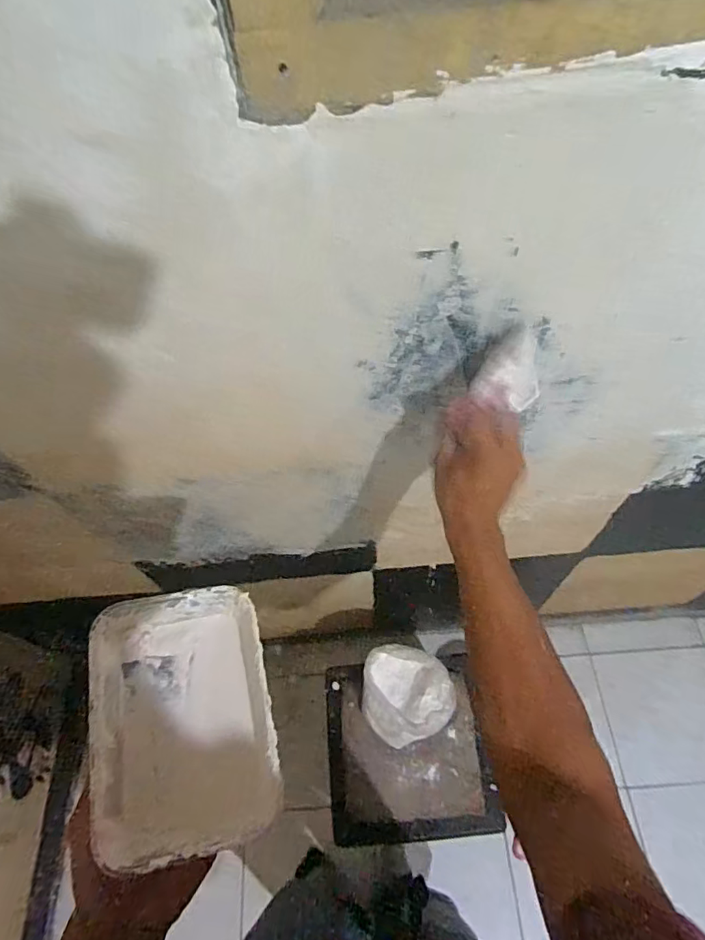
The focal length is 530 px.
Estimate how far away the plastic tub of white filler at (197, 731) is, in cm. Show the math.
Edges: (184, 592), (184, 860)
Physical size ~ 19.6 cm
Size in pixels = 860 - 592 = 268 px
Depth = focal length * physical size / size in pixels = 530 * 19.6 / 268 = 38.8 cm
